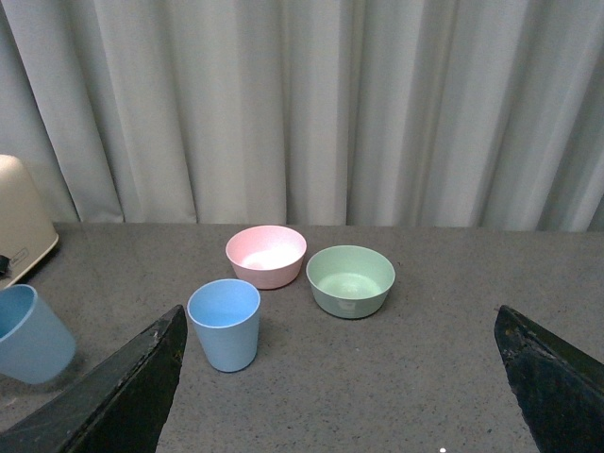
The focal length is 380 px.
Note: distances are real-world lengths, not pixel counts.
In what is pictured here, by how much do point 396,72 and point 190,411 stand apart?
544mm

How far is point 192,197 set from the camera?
0.707 metres

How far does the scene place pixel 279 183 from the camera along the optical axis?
0.681 m

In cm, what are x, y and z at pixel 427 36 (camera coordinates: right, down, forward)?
(18.5, -29.0, 55.4)

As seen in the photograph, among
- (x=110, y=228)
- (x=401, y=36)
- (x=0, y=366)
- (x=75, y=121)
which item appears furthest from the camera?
(x=110, y=228)

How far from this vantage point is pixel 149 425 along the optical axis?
8.1 cm

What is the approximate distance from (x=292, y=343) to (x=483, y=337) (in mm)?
237

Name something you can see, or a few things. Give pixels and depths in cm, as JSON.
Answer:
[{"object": "grey curtain", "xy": [302, 105], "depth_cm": 61.8}]

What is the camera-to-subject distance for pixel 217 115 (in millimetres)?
608

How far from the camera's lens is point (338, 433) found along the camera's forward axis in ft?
1.167

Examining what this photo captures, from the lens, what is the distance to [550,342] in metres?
0.082

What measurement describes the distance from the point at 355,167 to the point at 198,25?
13.47 inches

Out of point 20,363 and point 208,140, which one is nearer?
point 20,363

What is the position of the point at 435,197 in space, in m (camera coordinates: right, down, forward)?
(0.257, -0.065, 0.724)

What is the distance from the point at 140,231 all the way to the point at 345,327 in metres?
0.433

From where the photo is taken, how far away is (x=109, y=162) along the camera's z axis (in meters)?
0.670

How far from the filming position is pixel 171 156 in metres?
0.636

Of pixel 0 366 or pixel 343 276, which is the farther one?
pixel 343 276
